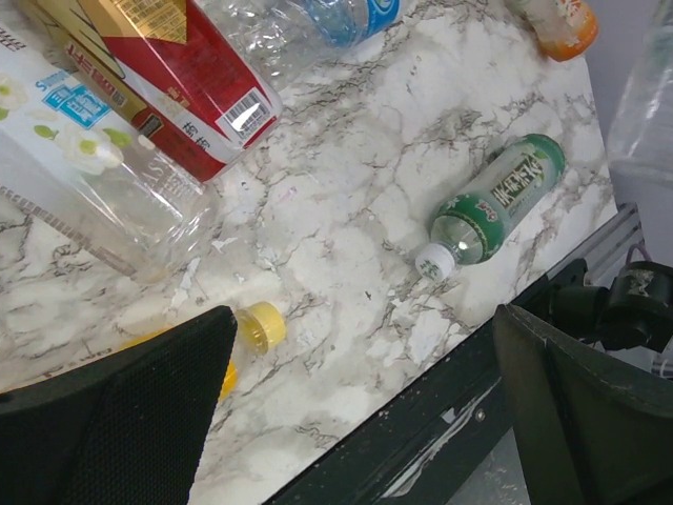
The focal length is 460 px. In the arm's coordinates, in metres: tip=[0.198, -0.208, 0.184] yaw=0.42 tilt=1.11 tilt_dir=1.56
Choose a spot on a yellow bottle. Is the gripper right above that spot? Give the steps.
Yellow bottle: pixel (261, 331)
Spot straight below the gripper: (186, 303)
Gap right in the image ≈ 0.034 m
Gap up in the image ≈ -0.017 m
Image right, in the arm's axes = (cos(yaw), sin(yaw)) = (cos(0.42), sin(0.42)) = (0.913, 0.408)
Image up, in the arm's axes = (-sin(yaw), cos(yaw)) = (-0.408, 0.913)
Move = gap right * image right + gap up * image up = 0.034 * (0.913, 0.408) + (-0.017) * (-0.408, 0.913) = (0.038, -0.002) m
Goal = tip + move = (0.198, -0.208) + (0.038, -0.002) = (0.236, -0.210) m
Length of the move = sqrt(0.038^2 + (-0.002)^2) = 0.038 m
Lined up (within 0.02 m)? 0.038 >= 0.02, so no
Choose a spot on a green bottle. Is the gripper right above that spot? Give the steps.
Green bottle: pixel (477, 218)
Spot straight below the gripper: (186, 303)
Gap right in the image ≈ 0.220 m
Gap up in the image ≈ 0.069 m
Image right, in the arm's axes = (cos(yaw), sin(yaw)) = (cos(0.42), sin(0.42)) = (0.913, 0.408)
Image up, in the arm's axes = (-sin(yaw), cos(yaw)) = (-0.408, 0.913)
Move = gap right * image right + gap up * image up = 0.220 * (0.913, 0.408) + 0.069 * (-0.408, 0.913) = (0.173, 0.153) m
Goal = tip + move = (0.198, -0.208) + (0.173, 0.153) = (0.371, -0.055) m
Length of the move = sqrt(0.173^2 + 0.153^2) = 0.231 m
Lined up (within 0.02 m)? 0.231 >= 0.02, so no
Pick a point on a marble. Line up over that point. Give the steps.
Marble: pixel (401, 115)
Spot straight below the gripper: (186, 303)
Gap right in the image ≈ 0.183 m
Gap up in the image ≈ 0.167 m
Image right, in the arm's axes = (cos(yaw), sin(yaw)) = (cos(0.42), sin(0.42)) = (0.913, 0.408)
Image up, in the arm's axes = (-sin(yaw), cos(yaw)) = (-0.408, 0.913)
Move = gap right * image right + gap up * image up = 0.183 * (0.913, 0.408) + 0.167 * (-0.408, 0.913) = (0.099, 0.227) m
Goal = tip + move = (0.198, -0.208) + (0.099, 0.227) = (0.297, 0.019) m
Length of the move = sqrt(0.099^2 + 0.227^2) = 0.248 m
Lined up before moving (within 0.02 m)? 0.248 >= 0.02, so no
